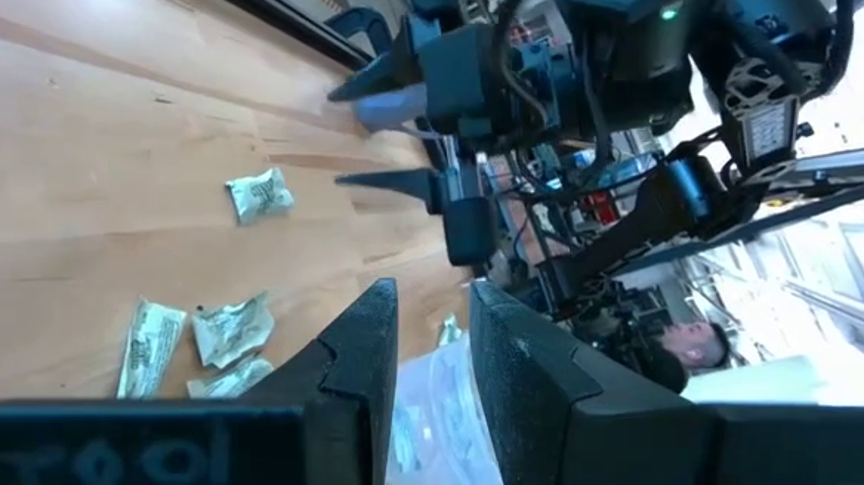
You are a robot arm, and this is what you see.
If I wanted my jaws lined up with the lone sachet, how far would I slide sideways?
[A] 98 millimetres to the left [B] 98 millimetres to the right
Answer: [A] 98 millimetres to the left
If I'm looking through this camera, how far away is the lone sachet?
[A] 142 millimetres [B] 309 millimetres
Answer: [B] 309 millimetres
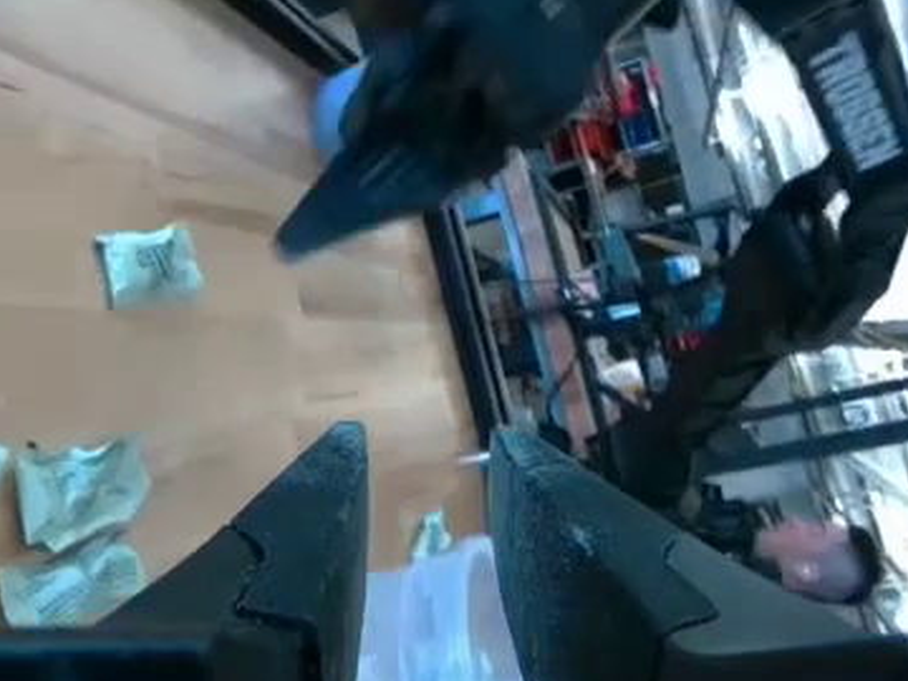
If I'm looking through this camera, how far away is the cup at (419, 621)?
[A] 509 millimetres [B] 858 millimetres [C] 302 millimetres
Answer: [C] 302 millimetres
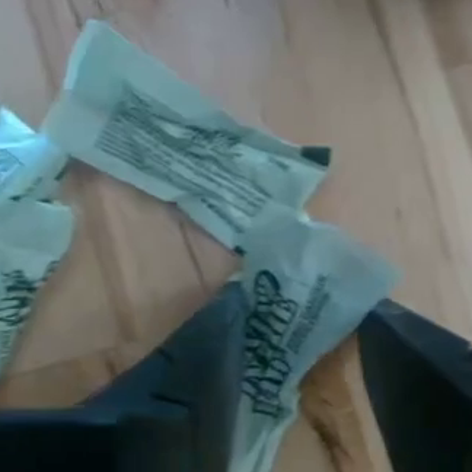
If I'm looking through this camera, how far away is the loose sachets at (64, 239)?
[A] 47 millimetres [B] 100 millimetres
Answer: [B] 100 millimetres
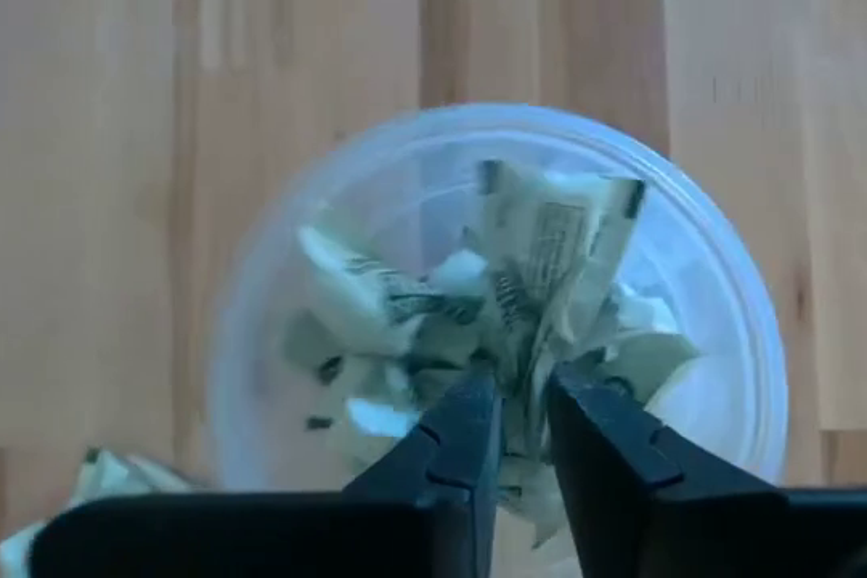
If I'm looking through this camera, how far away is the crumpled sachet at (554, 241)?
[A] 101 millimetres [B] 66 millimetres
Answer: [A] 101 millimetres
